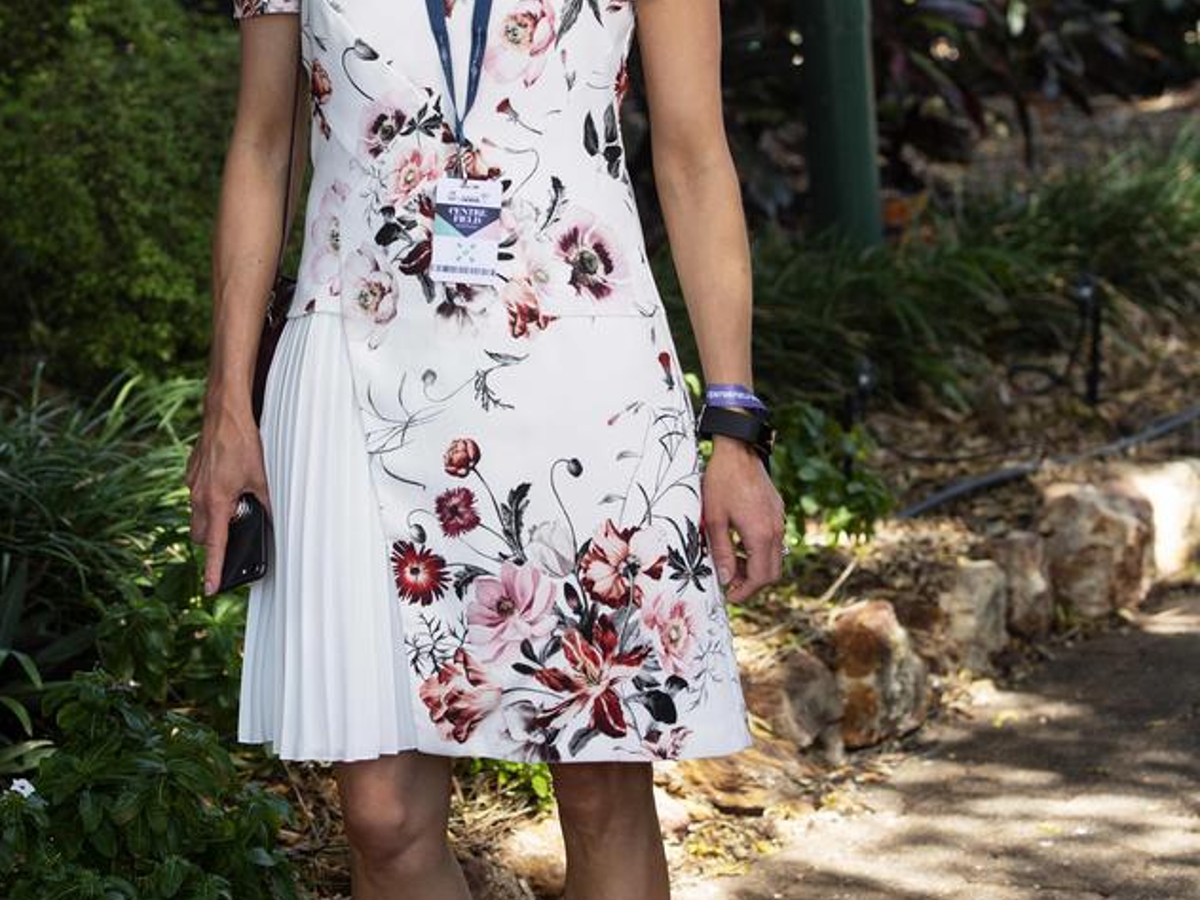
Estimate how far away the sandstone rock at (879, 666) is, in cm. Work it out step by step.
Edges: (869, 600), (888, 744)
Real size ≈ 27.5 cm
Apparent size = sqrt((888 - 869)^2 + (744 - 600)^2) = 145 px
Focal length ≈ 2370 px
Depth = focal length * real size / apparent size = 2370 * 27.5 / 145 = 449.5 cm
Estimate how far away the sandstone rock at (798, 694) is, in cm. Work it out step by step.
Edges: (798, 646), (798, 751)
Real size ≈ 19.4 cm
Apparent size = 751 - 646 = 105 px
Depth = focal length * real size / apparent size = 2370 * 19.4 / 105 = 437.9 cm
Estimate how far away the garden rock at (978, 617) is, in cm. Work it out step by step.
Edges: (972, 560), (975, 675)
Real size ≈ 23.9 cm
Apparent size = sqrt((975 - 972)^2 + (675 - 560)^2) = 115 px
Depth = focal length * real size / apparent size = 2370 * 23.9 / 115 = 492.5 cm
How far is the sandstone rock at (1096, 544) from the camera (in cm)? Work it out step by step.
Edges: (1090, 483), (1090, 623)
Real size ≈ 31.1 cm
Apparent size = 623 - 483 = 140 px
Depth = focal length * real size / apparent size = 2370 * 31.1 / 140 = 526.5 cm
